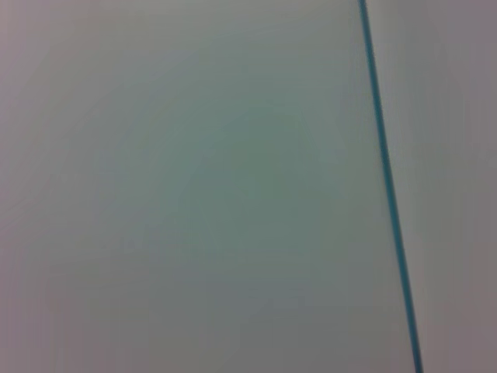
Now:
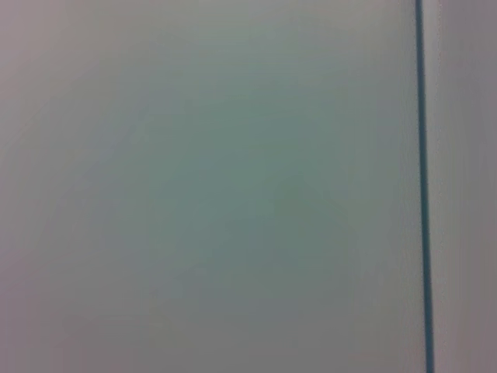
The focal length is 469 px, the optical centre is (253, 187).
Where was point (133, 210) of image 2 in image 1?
[154, 319]
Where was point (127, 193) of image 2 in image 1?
[147, 304]
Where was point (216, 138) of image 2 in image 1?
[221, 239]
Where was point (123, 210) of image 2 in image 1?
[145, 321]
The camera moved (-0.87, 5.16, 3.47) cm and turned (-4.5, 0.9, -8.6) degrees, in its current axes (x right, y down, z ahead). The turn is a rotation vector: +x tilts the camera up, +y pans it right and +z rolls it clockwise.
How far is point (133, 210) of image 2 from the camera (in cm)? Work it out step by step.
Match in image 1: (154, 319)
Lens distortion: small
With the camera's turn undone = (154, 319) rotated by (4.5, -0.9, 8.6) degrees = (132, 264)
Parallax in y = 264 - 210 = 54 px
Pixels from centre = 264 - 187 = 77 px
Depth = (focal length · move down - pixels from centre · move ahead) / parallax = (469 · 5.16 - 77 · 3.47) / 54 = (2420.04 - 267.19) / 54 = 2152.85 / 54 = 39.9 cm
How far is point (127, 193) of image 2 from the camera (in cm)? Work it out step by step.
Match in image 1: (147, 304)
Lens distortion: small
With the camera's turn undone = (147, 304) rotated by (4.5, -0.9, 8.6) degrees = (127, 249)
Parallax in y = 249 - 193 = 56 px
Pixels from centre = 249 - 187 = 62 px
Depth = (focal length · move down - pixels from centre · move ahead) / parallax = (469 · 5.16 - 62 · 3.47) / 56 = (2420.04 - 215.14) / 56 = 2204.9 / 56 = 39.4 cm
